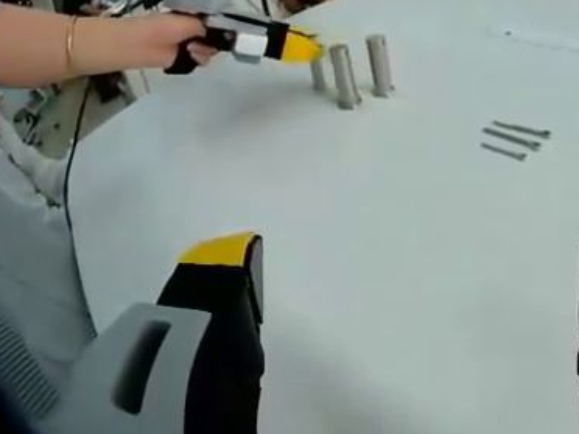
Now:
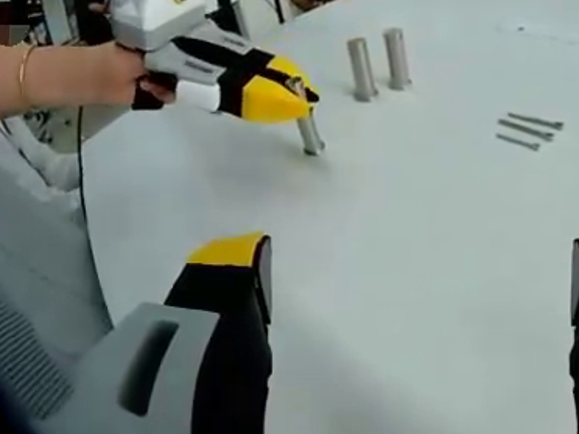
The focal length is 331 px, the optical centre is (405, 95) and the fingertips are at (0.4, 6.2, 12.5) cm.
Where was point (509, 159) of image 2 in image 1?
[496, 168]
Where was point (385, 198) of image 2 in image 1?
[370, 207]
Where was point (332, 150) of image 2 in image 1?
[316, 156]
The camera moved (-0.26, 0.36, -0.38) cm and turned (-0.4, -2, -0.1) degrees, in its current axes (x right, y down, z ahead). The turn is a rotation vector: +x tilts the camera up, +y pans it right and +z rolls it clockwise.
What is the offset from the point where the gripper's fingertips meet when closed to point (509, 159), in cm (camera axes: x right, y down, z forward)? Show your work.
Match in image 1: (496, 168)
Lens distortion: small
Without the rotation = (496, 168) rotated by (0.4, 2, 0.1) degrees = (508, 166)
Parallax in y = 166 - 159 = 7 px, too small to triangulate
Estimated depth ~ 24.6 cm
Right of the camera ~ 8.1 cm
Down from the camera ~ 5.0 cm
Offset = (right, down, depth) - fingertips = (8.1, 5.0, 24.6) - (0.4, 6.2, 12.5) = (7.7, -1.2, 12.1) cm
If I closed now, would that point be between the fingertips? no
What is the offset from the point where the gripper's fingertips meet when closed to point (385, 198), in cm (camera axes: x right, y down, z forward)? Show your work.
Match in image 1: (370, 207)
Lens distortion: small
Without the rotation = (370, 207) rotated by (0.4, 2, 0.1) degrees = (382, 204)
Parallax in y = 204 - 198 = 6 px, too small to triangulate
Estimated depth ~ 22.9 cm
Right of the camera ~ -1.5 cm
Down from the camera ~ 7.4 cm
Offset = (right, down, depth) - fingertips = (-1.5, 7.4, 22.9) - (0.4, 6.2, 12.5) = (-1.9, 1.2, 10.4) cm
If I closed now, would that point be between the fingertips? no
